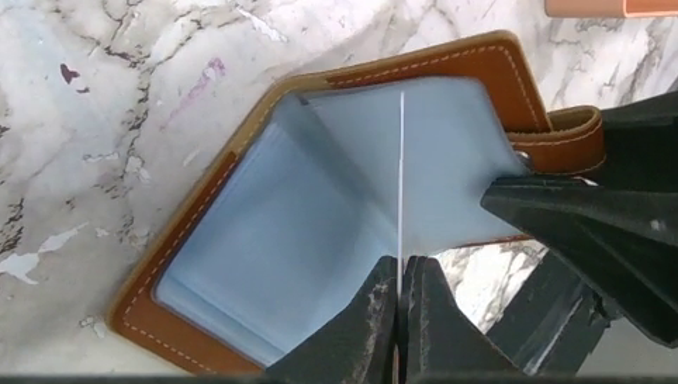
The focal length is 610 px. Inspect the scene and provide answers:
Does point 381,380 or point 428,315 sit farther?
point 428,315

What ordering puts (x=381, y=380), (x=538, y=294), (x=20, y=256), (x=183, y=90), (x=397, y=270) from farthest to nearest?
(x=538, y=294) → (x=183, y=90) → (x=20, y=256) → (x=397, y=270) → (x=381, y=380)

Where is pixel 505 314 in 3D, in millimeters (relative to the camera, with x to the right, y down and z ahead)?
(93, 69, 330)

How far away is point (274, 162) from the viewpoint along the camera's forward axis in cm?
19.9

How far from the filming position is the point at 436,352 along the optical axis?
0.09 meters

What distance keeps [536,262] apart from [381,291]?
0.836 feet

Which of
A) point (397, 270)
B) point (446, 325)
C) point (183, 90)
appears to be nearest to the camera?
point (446, 325)

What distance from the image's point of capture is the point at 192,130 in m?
0.18

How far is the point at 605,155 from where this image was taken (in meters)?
0.19

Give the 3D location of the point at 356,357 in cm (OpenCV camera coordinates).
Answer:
(0.3, 2.3, 8.5)

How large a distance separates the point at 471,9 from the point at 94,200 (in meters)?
0.17

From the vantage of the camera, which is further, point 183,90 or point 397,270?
point 183,90

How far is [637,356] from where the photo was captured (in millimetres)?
515

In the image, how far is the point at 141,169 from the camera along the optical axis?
17.2cm

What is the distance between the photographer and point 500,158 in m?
0.19

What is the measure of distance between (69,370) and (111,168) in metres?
0.05

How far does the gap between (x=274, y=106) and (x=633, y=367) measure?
46.4 centimetres

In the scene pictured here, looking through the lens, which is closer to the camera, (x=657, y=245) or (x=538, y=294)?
(x=657, y=245)

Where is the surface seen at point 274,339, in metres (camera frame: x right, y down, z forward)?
(-0.021, 0.050, 0.211)

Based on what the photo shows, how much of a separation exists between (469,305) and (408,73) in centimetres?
16.1

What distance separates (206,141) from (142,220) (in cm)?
2.8

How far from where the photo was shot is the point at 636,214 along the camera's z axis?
0.510ft

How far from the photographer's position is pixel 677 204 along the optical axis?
0.15m
